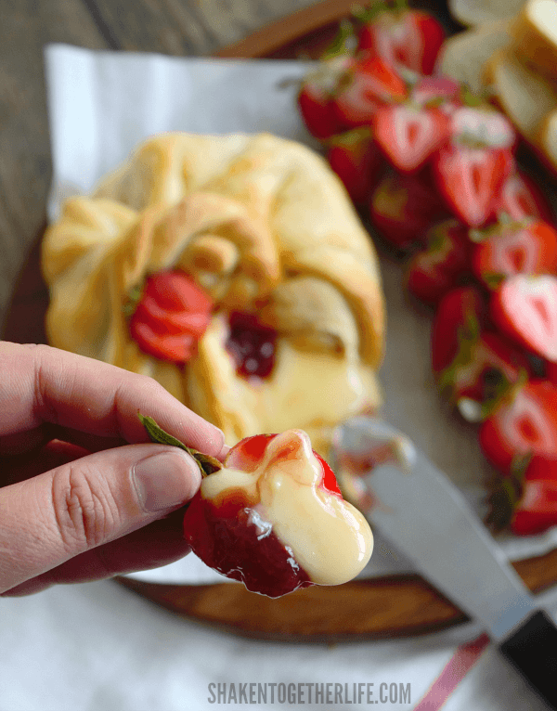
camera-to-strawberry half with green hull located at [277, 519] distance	221 millimetres
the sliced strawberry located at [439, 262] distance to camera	388 millimetres
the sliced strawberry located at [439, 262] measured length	35 millimetres
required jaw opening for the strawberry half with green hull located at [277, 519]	37 millimetres
